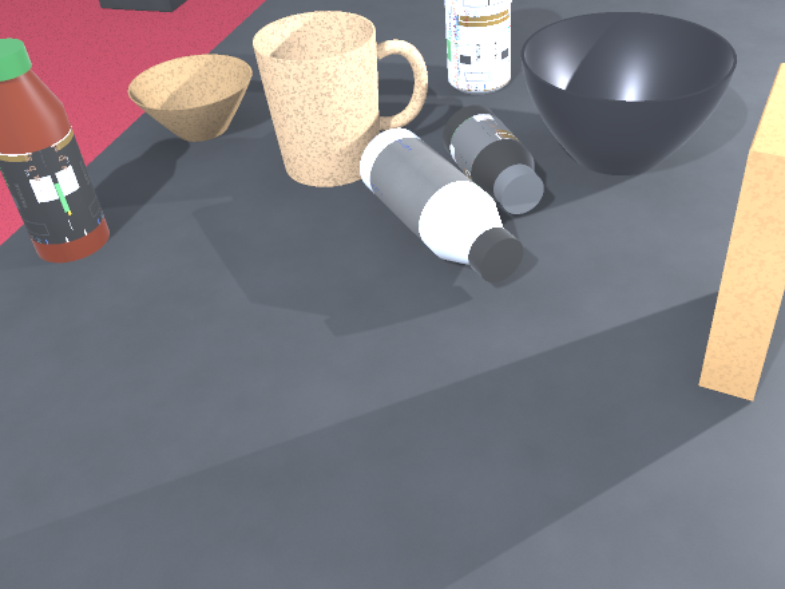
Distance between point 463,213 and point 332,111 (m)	0.131
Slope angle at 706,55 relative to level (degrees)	75
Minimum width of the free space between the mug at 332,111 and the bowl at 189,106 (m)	0.040
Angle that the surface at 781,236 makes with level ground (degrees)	90
